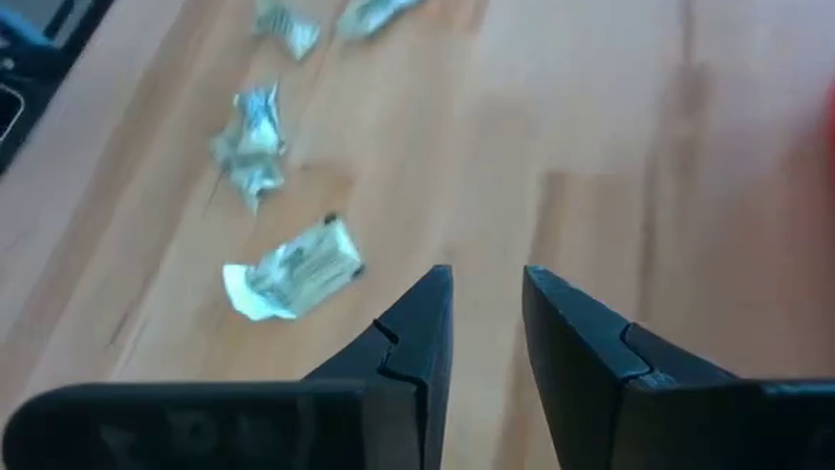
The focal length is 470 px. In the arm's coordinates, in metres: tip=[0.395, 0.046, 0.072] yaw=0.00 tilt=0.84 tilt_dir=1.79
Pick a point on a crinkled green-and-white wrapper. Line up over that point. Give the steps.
Crinkled green-and-white wrapper: pixel (277, 286)
Spot straight below the gripper: (529, 347)
Gap right in the image ≈ -0.108 m
Gap up in the image ≈ 0.029 m
Image right, in the arm's axes = (cos(yaw), sin(yaw)) = (cos(0.00), sin(0.00)) = (1.000, 0.000)
Image up, in the arm's axes = (-sin(yaw), cos(yaw)) = (0.000, 1.000)
Move = gap right * image right + gap up * image up = -0.108 * (1.000, 0.000) + 0.029 * (0.000, 1.000) = (-0.108, 0.029) m
New position = tip + move = (0.395, 0.046) + (-0.108, 0.029) = (0.287, 0.075) m
Distance to move = sqrt((-0.108)^2 + 0.029^2) = 0.112 m
Lined up already (within 0.02 m)? 0.112 >= 0.02, so no
